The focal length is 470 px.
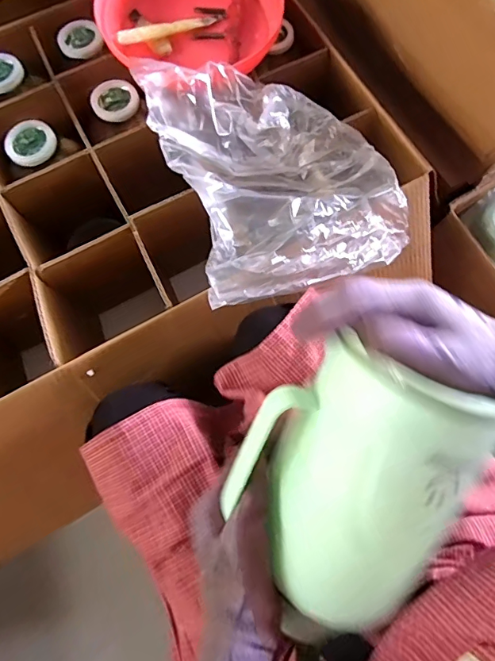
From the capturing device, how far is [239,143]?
1.623 ft

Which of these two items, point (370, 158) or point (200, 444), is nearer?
point (200, 444)

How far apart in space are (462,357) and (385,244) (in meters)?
0.242

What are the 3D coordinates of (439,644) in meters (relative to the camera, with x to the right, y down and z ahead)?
(0.117, 0.187, 0.299)

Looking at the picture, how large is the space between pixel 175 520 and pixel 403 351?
245 millimetres

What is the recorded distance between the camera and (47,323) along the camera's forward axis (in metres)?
0.483

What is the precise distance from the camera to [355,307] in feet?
0.935

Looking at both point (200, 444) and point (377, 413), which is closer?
point (377, 413)

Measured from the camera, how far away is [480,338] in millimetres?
272

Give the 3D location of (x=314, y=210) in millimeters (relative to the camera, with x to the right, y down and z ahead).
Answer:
(66, -117, 442)

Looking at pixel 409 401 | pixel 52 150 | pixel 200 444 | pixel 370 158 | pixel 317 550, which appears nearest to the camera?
pixel 409 401

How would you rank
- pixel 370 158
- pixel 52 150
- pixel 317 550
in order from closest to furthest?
pixel 317 550 < pixel 370 158 < pixel 52 150

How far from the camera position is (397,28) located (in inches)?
21.65

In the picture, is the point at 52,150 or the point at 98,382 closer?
the point at 98,382

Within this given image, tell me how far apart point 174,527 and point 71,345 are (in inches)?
9.43

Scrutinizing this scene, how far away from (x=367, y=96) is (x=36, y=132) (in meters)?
0.391

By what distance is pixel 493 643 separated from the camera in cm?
26.7

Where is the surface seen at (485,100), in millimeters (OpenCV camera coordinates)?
(281, -271, 507)

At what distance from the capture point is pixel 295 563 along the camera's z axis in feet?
1.037

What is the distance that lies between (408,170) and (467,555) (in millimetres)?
396

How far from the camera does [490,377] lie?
0.276 m

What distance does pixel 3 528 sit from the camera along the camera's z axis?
540 millimetres

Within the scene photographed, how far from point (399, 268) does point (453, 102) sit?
0.221m
